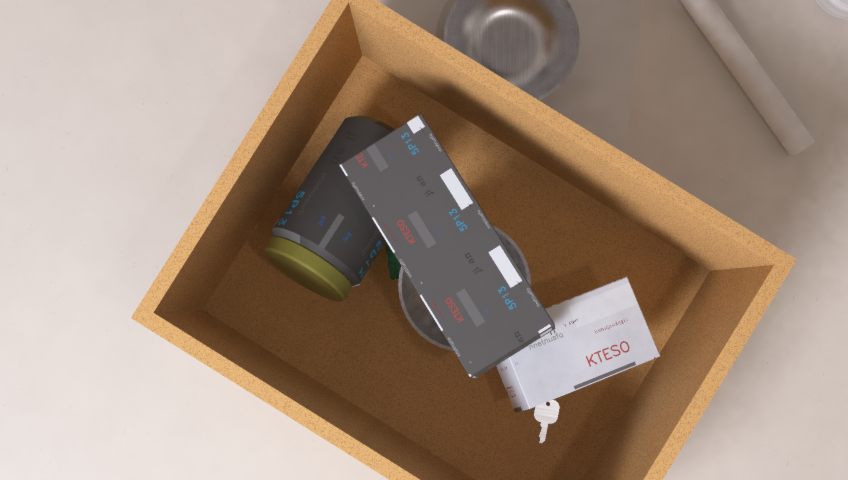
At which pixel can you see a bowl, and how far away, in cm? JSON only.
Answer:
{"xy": [517, 40], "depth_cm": 119.5}

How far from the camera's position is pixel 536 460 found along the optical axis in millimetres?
1180

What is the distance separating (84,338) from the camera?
1188 mm

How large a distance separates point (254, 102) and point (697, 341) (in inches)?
17.90

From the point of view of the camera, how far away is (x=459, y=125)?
1193mm

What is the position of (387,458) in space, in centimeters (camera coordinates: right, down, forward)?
(-2.7, 16.3, 96.8)

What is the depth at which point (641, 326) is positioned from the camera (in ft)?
3.47

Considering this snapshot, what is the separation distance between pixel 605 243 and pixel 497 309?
24.4 centimetres

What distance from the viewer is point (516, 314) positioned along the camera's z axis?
97.5 centimetres

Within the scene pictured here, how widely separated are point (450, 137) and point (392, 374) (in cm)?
22.4

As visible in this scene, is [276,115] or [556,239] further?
[556,239]

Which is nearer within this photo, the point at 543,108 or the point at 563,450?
the point at 543,108

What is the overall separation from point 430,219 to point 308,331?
0.803 feet

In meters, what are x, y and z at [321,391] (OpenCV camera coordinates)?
(-0.089, 0.132, 1.126)

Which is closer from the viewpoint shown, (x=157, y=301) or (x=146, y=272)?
(x=157, y=301)

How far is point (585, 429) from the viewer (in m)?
1.18

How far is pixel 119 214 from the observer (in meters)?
1.19

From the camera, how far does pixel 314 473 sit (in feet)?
3.88
